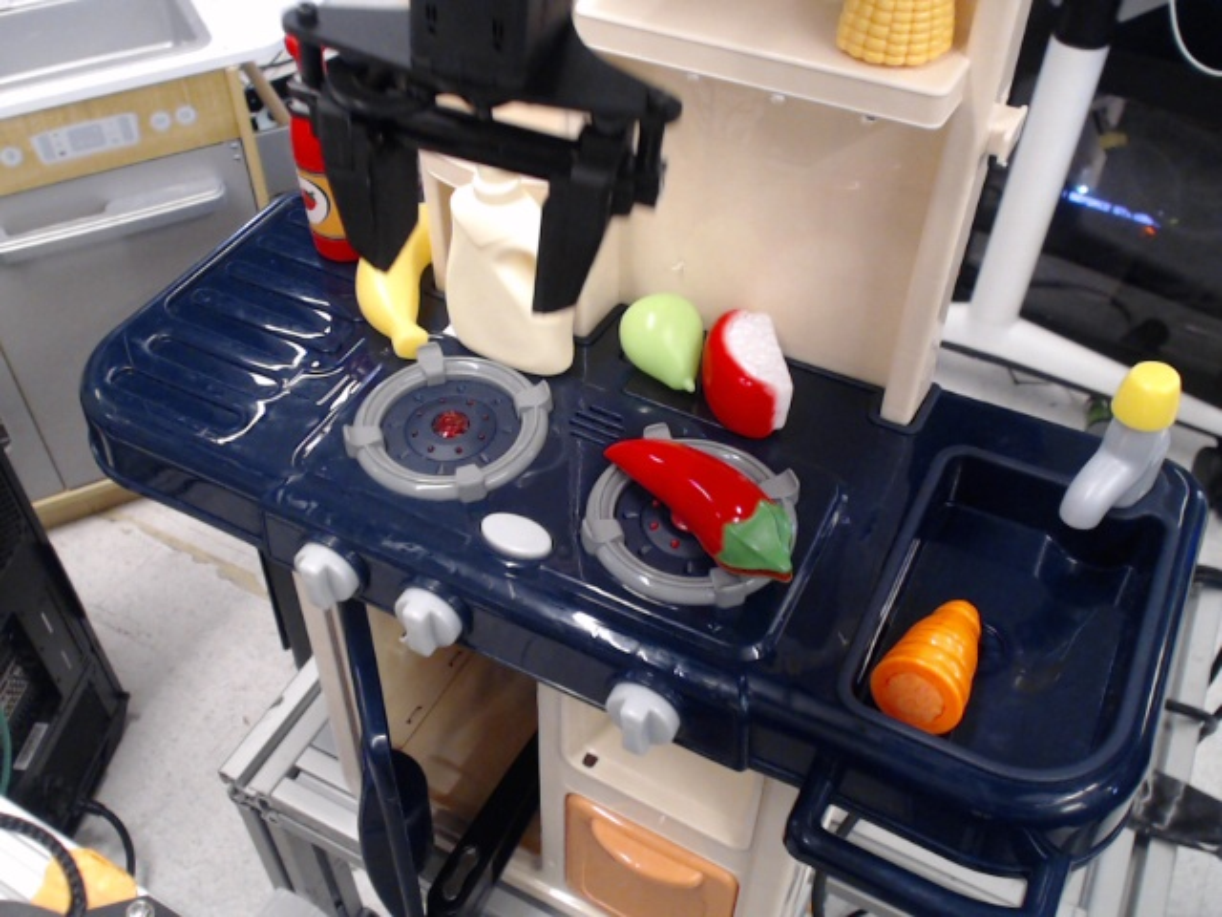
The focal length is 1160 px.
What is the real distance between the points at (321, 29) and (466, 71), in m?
0.042
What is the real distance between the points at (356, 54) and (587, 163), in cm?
6.2
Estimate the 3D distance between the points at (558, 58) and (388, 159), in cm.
5.9
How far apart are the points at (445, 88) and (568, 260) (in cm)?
5.5
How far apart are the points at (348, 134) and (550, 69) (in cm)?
5.5
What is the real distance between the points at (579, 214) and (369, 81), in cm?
6.5
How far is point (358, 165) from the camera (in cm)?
30.4
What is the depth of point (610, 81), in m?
0.287
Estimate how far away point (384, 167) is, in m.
0.319
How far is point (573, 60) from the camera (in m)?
0.291
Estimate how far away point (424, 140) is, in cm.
30.4
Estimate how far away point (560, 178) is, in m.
0.291
